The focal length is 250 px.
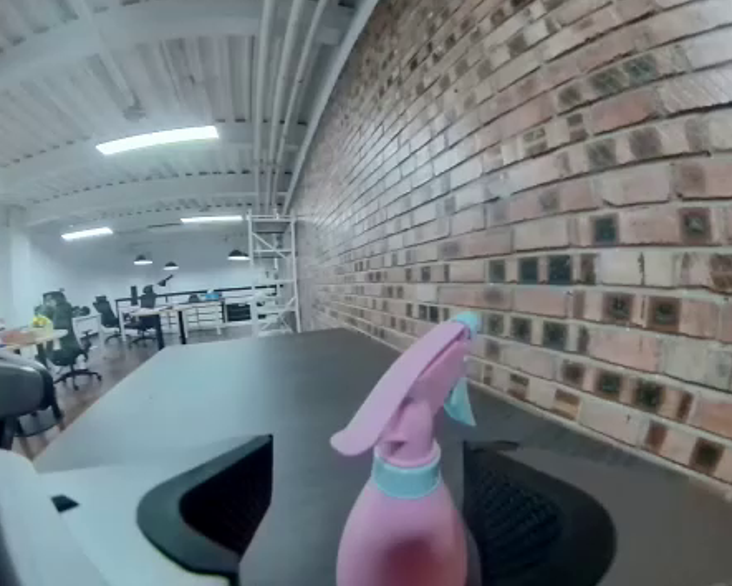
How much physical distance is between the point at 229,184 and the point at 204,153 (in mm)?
901

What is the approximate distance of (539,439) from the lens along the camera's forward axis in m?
0.299

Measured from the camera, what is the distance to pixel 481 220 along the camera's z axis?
0.551m

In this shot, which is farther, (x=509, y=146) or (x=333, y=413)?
(x=509, y=146)

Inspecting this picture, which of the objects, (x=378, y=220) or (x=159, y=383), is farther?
(x=378, y=220)

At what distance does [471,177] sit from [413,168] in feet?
0.909

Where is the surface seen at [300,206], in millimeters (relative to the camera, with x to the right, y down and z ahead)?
(-814, -1099, 3021)

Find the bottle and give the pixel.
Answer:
[404, 545]

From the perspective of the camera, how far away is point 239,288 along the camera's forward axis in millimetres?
5192

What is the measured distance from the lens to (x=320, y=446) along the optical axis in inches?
12.57

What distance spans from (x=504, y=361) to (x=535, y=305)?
0.488 feet

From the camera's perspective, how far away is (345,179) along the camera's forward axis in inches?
55.70

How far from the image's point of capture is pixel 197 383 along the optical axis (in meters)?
0.536

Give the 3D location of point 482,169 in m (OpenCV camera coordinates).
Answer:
(0.271, -0.292, 0.529)

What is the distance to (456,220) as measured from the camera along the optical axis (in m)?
0.629

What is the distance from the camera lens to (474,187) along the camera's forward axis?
56.0cm

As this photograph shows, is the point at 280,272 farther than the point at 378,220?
Yes

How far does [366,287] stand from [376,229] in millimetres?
290
